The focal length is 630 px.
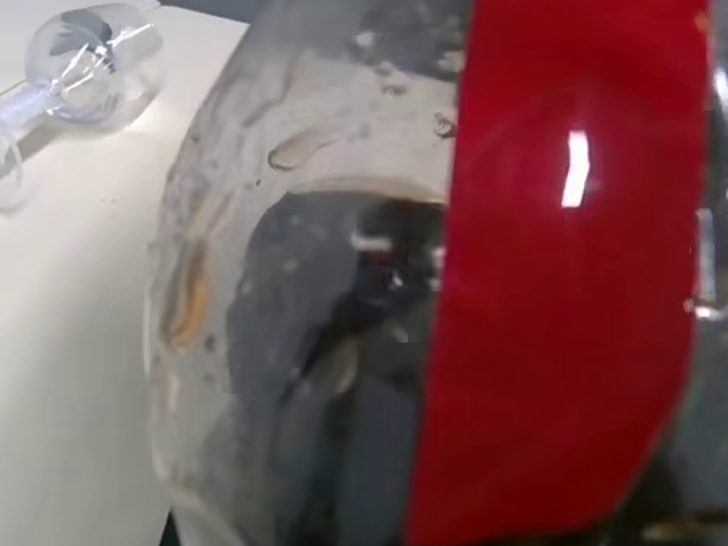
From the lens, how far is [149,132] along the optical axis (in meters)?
0.406

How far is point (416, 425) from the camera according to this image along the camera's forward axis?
0.066 metres

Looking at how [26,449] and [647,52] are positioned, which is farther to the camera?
[26,449]

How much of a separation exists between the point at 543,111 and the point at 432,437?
58mm

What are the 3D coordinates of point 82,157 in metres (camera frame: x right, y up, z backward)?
(-0.168, 0.069, -0.372)

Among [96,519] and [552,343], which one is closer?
[552,343]

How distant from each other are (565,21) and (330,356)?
6.7cm

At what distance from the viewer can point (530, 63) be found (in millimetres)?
102

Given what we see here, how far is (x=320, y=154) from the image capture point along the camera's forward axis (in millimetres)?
136

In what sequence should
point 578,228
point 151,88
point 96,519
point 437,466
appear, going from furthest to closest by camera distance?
point 151,88
point 96,519
point 578,228
point 437,466

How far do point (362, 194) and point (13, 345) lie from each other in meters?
0.218

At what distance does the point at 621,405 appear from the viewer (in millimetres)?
89

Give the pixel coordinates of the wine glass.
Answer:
(29, 88)

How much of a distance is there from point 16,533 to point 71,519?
0.016 meters

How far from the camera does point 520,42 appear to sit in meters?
0.103

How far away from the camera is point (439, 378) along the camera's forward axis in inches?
2.56

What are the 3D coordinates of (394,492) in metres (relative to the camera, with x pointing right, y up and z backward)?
(0.003, -0.023, -0.067)

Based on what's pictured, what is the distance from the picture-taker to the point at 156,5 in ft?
1.955
